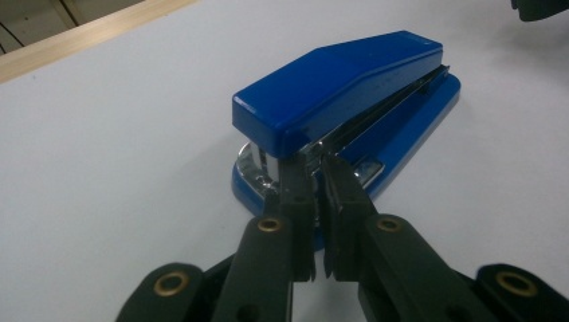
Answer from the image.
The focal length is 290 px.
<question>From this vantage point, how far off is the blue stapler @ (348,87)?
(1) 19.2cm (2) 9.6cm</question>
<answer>2</answer>
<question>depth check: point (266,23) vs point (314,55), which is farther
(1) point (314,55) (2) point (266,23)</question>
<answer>2</answer>
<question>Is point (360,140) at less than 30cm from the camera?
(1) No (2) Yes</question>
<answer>2</answer>
